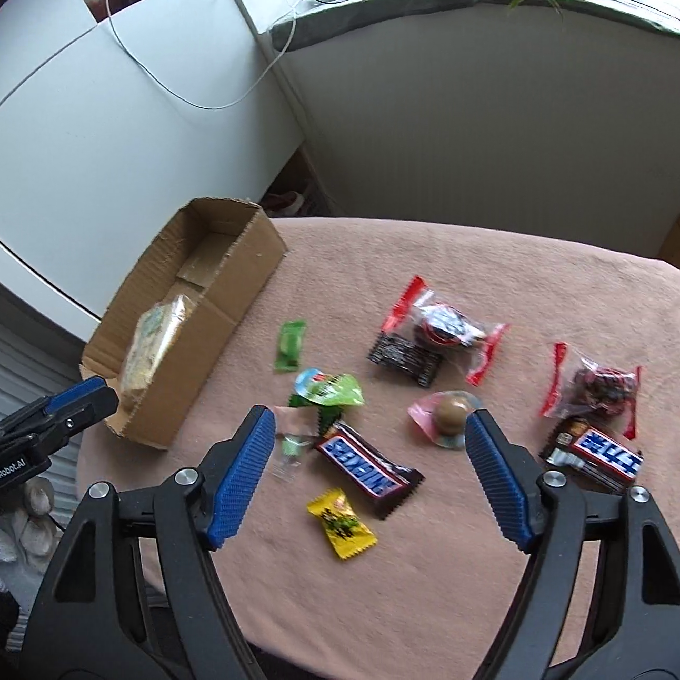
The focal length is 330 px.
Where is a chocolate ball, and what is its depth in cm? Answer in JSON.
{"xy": [452, 413], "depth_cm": 20.1}
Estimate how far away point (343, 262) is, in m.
0.302
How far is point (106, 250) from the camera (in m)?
0.346
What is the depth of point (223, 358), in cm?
29.2
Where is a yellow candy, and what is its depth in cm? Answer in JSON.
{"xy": [342, 525], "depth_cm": 18.8}
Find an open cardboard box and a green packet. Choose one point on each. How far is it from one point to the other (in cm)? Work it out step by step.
Open cardboard box: pixel (239, 270), depth ~ 27.7 cm
Green packet: pixel (289, 344), depth ~ 27.3 cm
Offset across the image ~ 8.3 cm
Depth offset = 27.7 - 27.3 = 0.4 cm
Total distance = sqrt(offset across the image**2 + depth offset**2) = sqrt(8.3**2 + 0.4**2) = 8.3 cm
